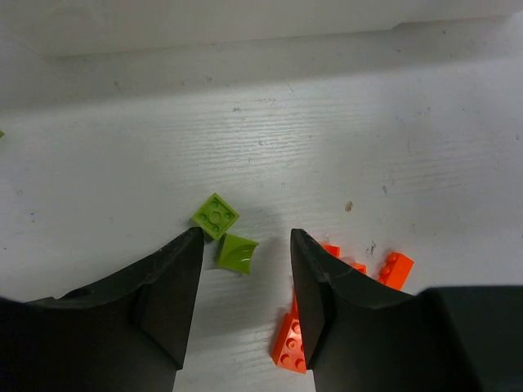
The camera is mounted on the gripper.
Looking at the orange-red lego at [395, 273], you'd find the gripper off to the left in this shot.
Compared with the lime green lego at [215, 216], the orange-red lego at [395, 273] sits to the right in the photo.
